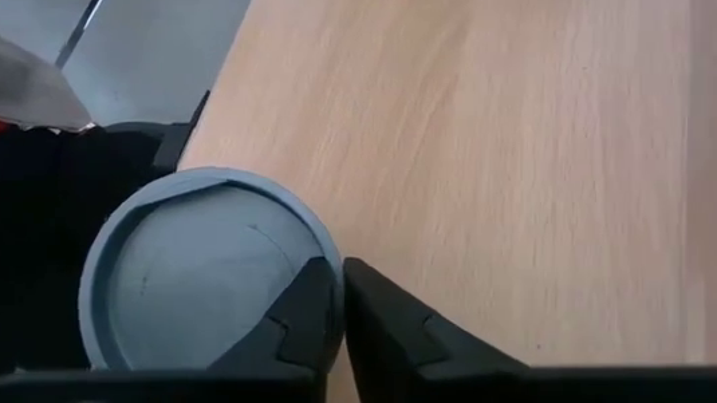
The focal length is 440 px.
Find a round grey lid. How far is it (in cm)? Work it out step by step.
Pixel: (208, 241)
Opposite edges: (79, 315), (315, 218)
Apparent size = √((315 − 79)² + (315 − 218)²) = 255 px
Actual size ≈ 6.3 cm
Distance from the camera = focal length × actual size ÷ apparent size = 440 × 6.3 ÷ 255 = 10.9 cm
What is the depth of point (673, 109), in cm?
14.2
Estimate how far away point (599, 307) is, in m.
0.13
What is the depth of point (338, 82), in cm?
19.2
